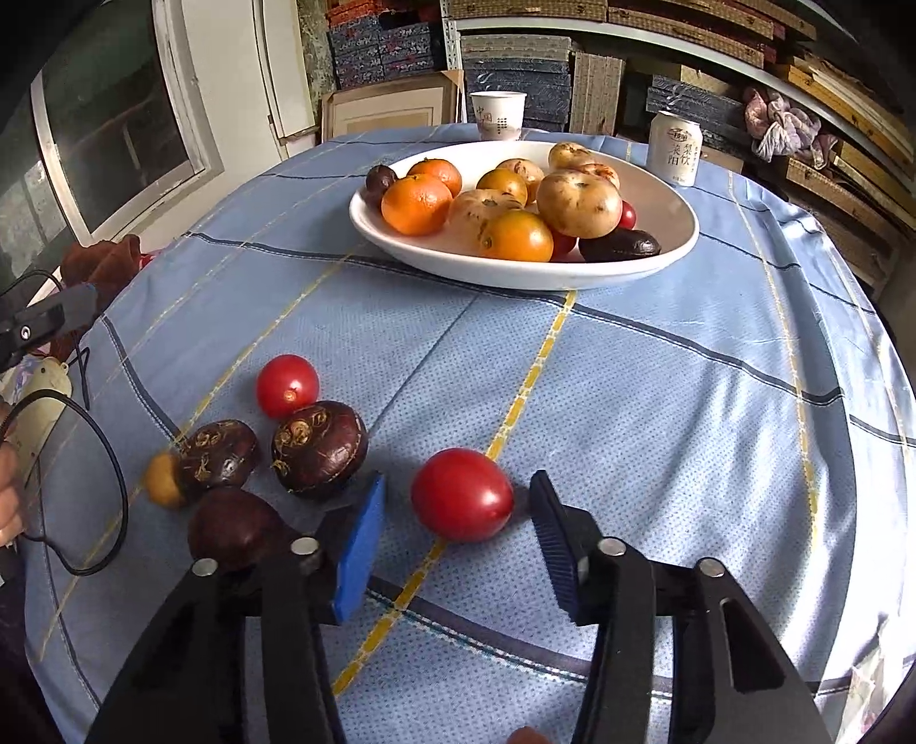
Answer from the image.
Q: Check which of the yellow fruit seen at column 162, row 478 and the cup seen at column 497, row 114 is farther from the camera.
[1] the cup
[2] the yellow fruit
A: [1]
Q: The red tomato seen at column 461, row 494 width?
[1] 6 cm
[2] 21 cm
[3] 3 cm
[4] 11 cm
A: [3]
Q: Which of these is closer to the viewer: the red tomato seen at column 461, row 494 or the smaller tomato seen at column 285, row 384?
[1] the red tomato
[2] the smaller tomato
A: [1]
